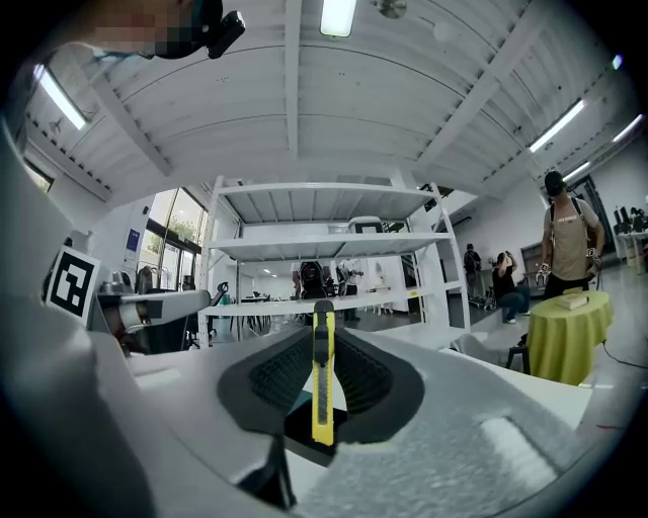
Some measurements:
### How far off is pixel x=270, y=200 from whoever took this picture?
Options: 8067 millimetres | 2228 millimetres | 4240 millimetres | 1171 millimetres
1171 millimetres

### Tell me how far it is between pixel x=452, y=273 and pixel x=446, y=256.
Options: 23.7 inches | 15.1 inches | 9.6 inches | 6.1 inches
23.7 inches

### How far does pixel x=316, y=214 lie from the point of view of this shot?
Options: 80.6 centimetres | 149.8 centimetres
149.8 centimetres

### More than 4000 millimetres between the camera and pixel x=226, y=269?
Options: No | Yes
Yes

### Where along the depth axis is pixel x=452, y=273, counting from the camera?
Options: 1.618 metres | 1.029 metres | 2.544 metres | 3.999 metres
3.999 metres

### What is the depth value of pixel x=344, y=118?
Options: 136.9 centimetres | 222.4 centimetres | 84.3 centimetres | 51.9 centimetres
136.9 centimetres

